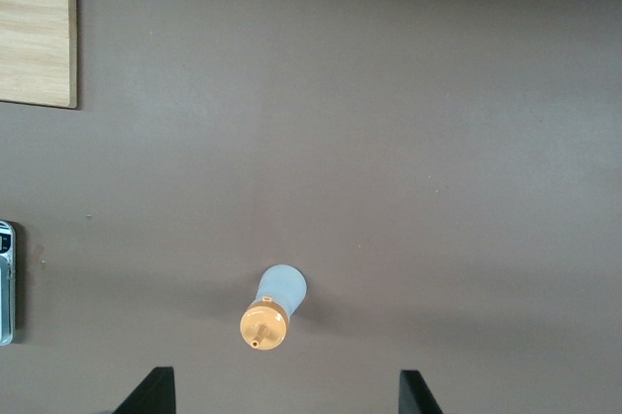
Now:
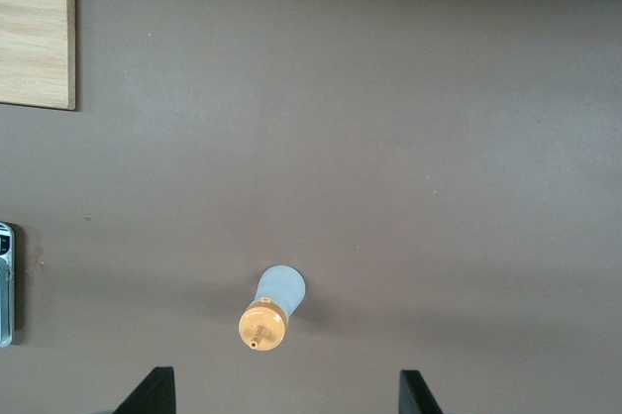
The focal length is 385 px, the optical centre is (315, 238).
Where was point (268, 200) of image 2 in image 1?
[270, 199]
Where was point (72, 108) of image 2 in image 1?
[74, 106]
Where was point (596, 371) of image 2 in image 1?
[597, 372]
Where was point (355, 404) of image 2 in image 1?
[355, 404]
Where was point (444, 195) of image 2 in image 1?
[445, 195]
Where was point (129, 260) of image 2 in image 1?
[130, 259]
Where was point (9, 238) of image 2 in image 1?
[10, 236]
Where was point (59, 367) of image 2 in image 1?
[60, 366]
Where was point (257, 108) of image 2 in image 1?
[258, 107]
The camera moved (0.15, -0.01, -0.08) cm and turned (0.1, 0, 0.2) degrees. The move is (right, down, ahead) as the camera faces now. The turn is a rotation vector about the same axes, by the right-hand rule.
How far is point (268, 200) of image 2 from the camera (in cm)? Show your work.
Match in image 1: (270, 199)
Lens distortion: small
With the camera's turn undone = (270, 199) rotated by (-0.1, 0, -0.2) degrees = (270, 200)
Shift in x = 270 − 268 = 2 px, too small to triangulate
Depth ≈ 56.3 cm
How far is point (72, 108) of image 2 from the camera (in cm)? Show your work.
Match in image 1: (74, 106)
Lens distortion: small
With the camera's turn undone = (74, 106) rotated by (-0.1, 0, -0.2) degrees = (74, 108)
Shift in x = 74 − 72 = 2 px, too small to triangulate
Depth ≈ 54.9 cm
